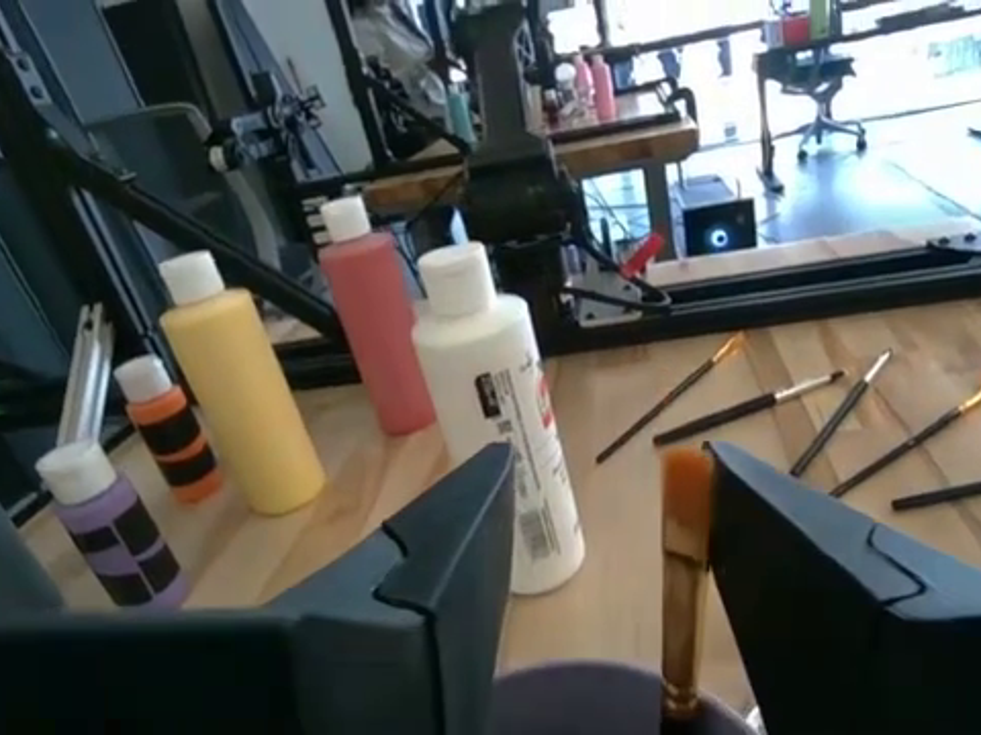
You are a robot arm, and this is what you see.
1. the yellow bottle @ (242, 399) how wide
~4.8 centimeters
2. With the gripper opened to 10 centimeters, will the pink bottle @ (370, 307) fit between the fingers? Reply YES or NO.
YES
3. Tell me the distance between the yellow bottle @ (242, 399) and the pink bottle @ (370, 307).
~9.9 centimeters
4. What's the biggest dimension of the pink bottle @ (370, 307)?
~16.6 centimeters
